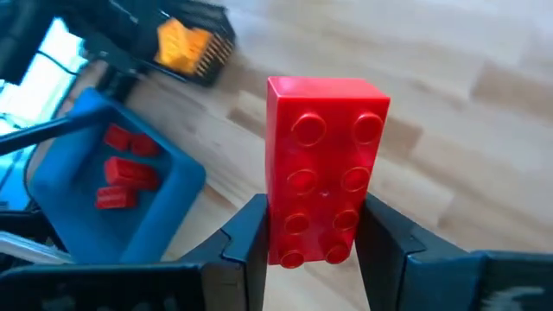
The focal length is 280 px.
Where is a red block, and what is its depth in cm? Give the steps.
Pixel: (131, 174)
Endpoints: (129, 186), (133, 162)
Apparent size = √((133 - 129)² + (186 - 162)²) = 24 px
Real size ≈ 3.4 cm
Distance = focal length · real size / apparent size = 280 · 3.4 / 24 = 39.7 cm
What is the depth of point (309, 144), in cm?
7.7
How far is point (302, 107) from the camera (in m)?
0.07
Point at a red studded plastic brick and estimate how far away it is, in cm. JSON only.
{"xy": [327, 112], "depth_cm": 7.4}
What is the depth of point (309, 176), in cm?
8.2
